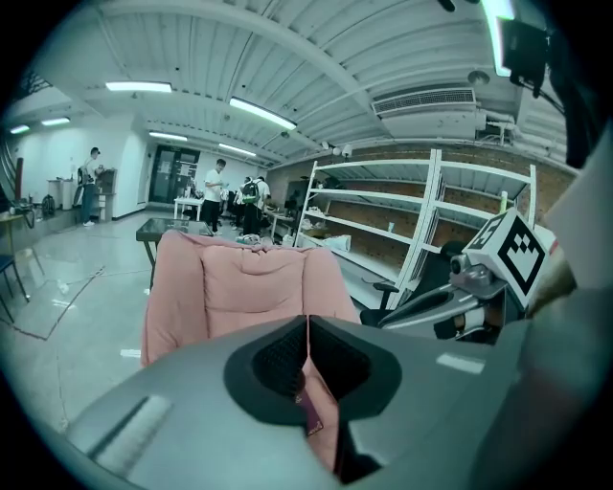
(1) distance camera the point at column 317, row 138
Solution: 3.096 m
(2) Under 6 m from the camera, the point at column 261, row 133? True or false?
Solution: True
